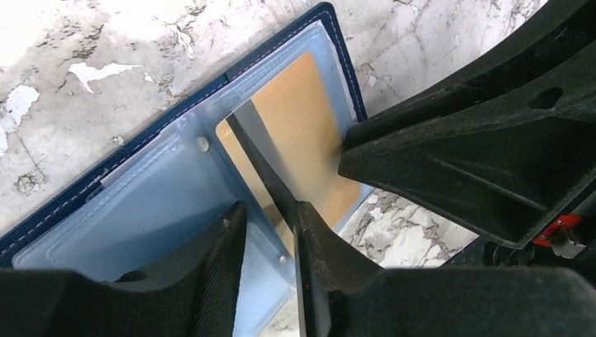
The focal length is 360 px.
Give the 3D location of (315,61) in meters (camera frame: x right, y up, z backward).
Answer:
(0.008, 0.048, -0.159)

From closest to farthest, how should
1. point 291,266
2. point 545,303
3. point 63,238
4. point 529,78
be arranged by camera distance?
1. point 545,303
2. point 63,238
3. point 529,78
4. point 291,266

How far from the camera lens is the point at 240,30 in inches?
5.44

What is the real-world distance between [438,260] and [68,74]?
0.861ft

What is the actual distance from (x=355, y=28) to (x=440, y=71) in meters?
0.079

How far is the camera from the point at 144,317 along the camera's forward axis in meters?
0.047

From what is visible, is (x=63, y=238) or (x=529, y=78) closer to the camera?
(x=63, y=238)

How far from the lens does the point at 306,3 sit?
0.154m

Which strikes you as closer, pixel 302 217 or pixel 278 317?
pixel 302 217

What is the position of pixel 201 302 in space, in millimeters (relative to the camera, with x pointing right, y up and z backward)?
(-19, -27, -71)

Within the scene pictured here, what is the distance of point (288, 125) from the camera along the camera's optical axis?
0.511 feet

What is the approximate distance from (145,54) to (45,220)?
0.204 feet

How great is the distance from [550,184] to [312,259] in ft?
0.336

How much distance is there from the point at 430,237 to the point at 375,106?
117 millimetres

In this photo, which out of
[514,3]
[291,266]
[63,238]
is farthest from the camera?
[514,3]

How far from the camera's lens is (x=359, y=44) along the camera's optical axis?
0.178 m

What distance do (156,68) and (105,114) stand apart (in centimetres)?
2.3

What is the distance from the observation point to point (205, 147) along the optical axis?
5.30 inches

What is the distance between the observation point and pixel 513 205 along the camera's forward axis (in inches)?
5.88

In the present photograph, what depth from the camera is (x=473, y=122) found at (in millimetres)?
128

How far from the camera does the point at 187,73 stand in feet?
0.423

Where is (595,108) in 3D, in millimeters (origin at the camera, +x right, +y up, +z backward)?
(90, 18, -110)
